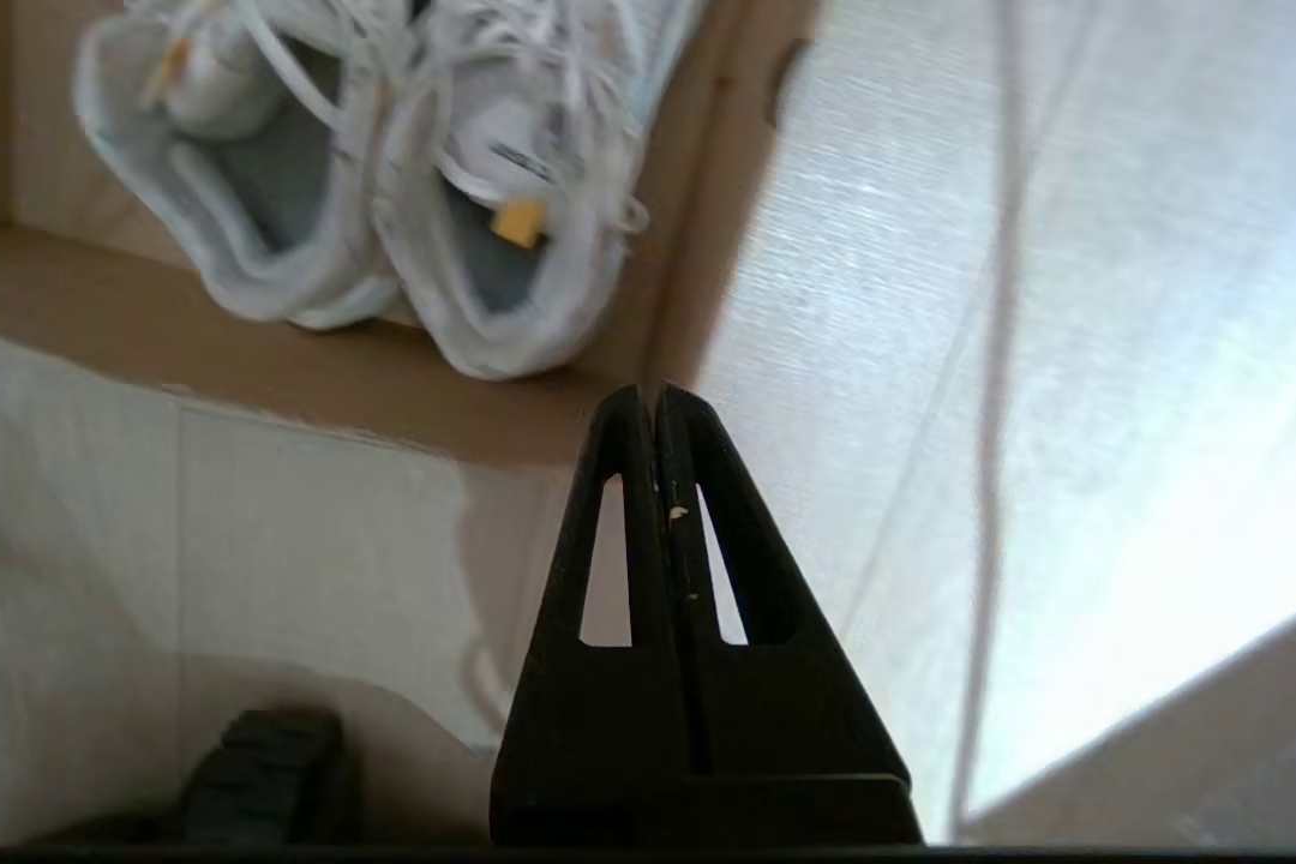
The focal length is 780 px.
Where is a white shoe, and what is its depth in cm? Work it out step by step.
Position in the image: (539, 76)
Edges: (386, 135), (638, 201)
Apparent span = √((638 - 386)² + (201 - 135)²) = 260 px
Real span ≈ 8.6 cm
Depth = focal length × real span / apparent span = 780 × 8.6 / 260 = 25.8 cm
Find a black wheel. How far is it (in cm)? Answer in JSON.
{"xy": [273, 784], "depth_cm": 41.0}
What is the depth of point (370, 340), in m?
0.36
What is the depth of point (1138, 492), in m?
0.44
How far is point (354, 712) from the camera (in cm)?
50.1
